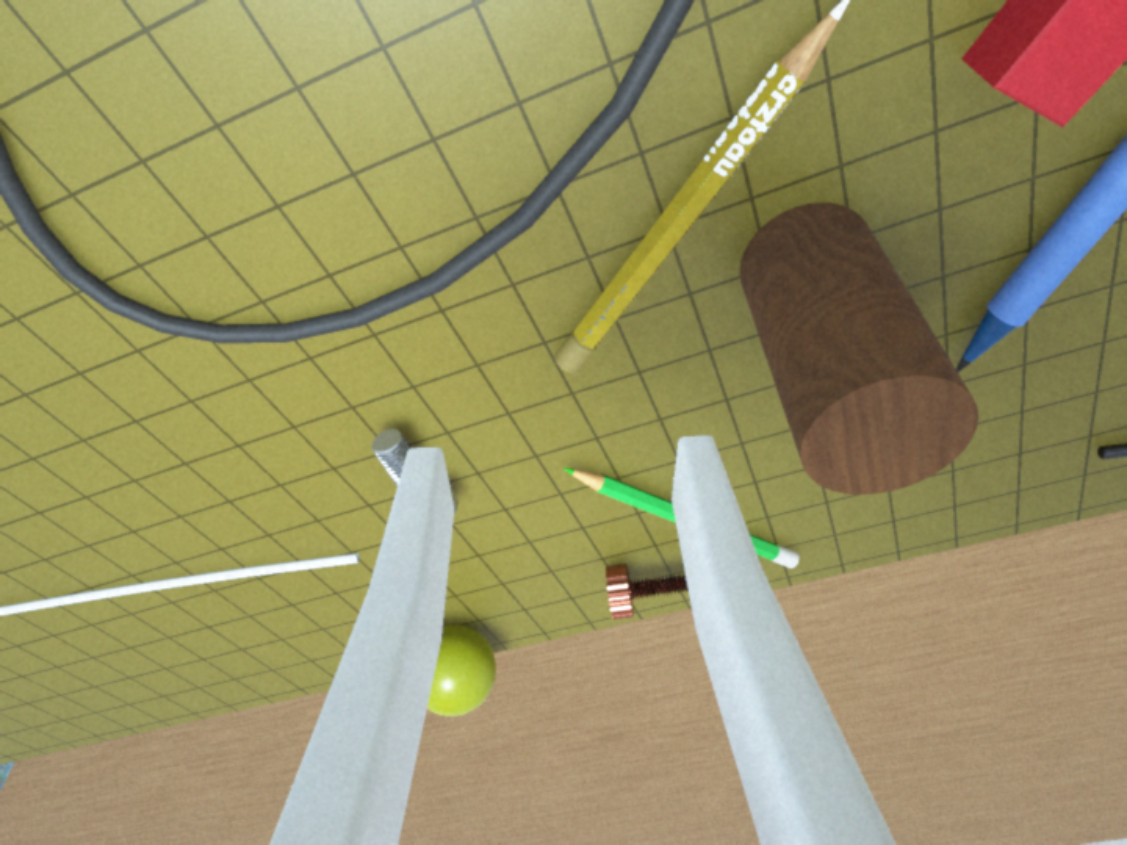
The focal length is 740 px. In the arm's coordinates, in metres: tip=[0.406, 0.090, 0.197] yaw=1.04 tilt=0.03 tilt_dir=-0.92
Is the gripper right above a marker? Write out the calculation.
Marker: pixel (1055, 254)
Where the gripper would land: (551, 122)
Error right in the image ≈ 0.147 m
Error up in the image ≈ -0.039 m
Image right, in the arm's axes = (cos(yaw), sin(yaw)) = (cos(1.04), sin(1.04)) = (0.506, 0.862)
Image up, in the arm's axes = (-sin(yaw), cos(yaw)) = (-0.862, 0.506)
Move = error right × image right + error up × image up = 0.147 × (0.506, 0.862) + (-0.039) × (-0.862, 0.506) = (0.108, 0.107) m
Goal = tip + move = (0.406, 0.090) + (0.108, 0.107) = (0.514, 0.197) m
Length of the move = √(0.108² + 0.107²) = 0.152 m
Lined up (within 0.02 m)? 0.152 ≥ 0.02, so no
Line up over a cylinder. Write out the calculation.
Cylinder: pixel (852, 354)
Where the gripper would land: (551, 122)
Error right in the image ≈ 0.067 m
Error up in the image ≈ -0.028 m
Image right, in the arm's axes = (cos(yaw), sin(yaw)) = (cos(1.04), sin(1.04)) = (0.506, 0.862)
Image up, in the arm's axes = (-sin(yaw), cos(yaw)) = (-0.862, 0.506)
Move = error right × image right + error up × image up = 0.067 × (0.506, 0.862) + (-0.028) × (-0.862, 0.506) = (0.058, 0.044) m
Goal = tip + move = (0.406, 0.090) + (0.058, 0.044) = (0.464, 0.134) m
Length of the move = √(0.058² + 0.044²) = 0.073 m
Already lined up (within 0.02 m)? 0.073 ≥ 0.02, so no
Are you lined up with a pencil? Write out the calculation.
Pencil: pixel (698, 190)
Where the gripper would land: (551, 122)
Error right in the image ≈ 0.040 m
Error up in the image ≈ -0.016 m
Image right, in the arm's axes = (cos(yaw), sin(yaw)) = (cos(1.04), sin(1.04)) = (0.506, 0.862)
Image up, in the arm's axes = (-sin(yaw), cos(yaw)) = (-0.862, 0.506)
Move = error right × image right + error up × image up = 0.040 × (0.506, 0.862) + (-0.016) × (-0.862, 0.506) = (0.034, 0.026) m
Goal = tip + move = (0.406, 0.090) + (0.034, 0.026) = (0.440, 0.116) m
Length of the move = √(0.034² + 0.026²) = 0.043 m
Lined up (within 0.02 m)? 0.043 ≥ 0.02, so no
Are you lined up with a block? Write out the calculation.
Block: pixel (1052, 52)
Where the gripper would land: (551, 122)
Error right in the image ≈ 0.114 m
Error up in the image ≈ 0.022 m
Image right, in the arm's axes = (cos(yaw), sin(yaw)) = (cos(1.04), sin(1.04)) = (0.506, 0.862)
Image up, in the arm's axes = (-sin(yaw), cos(yaw)) = (-0.862, 0.506)
Move = error right × image right + error up × image up = 0.114 × (0.506, 0.862) + 0.022 × (-0.862, 0.506) = (0.039, 0.109) m
Goal = tip + move = (0.406, 0.090) + (0.039, 0.109) = (0.445, 0.199) m
Length of the move = √(0.039² + 0.109²) = 0.116 m
Lined up (within 0.02 m)? 0.116 ≥ 0.02, so no
